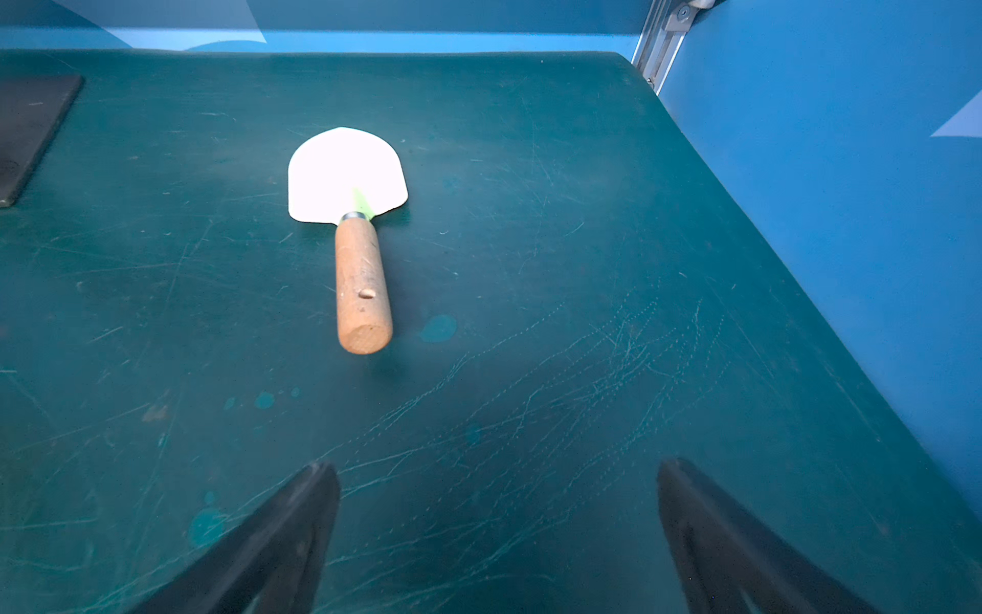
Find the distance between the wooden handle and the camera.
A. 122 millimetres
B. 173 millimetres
B. 173 millimetres
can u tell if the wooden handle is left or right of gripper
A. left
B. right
A. left
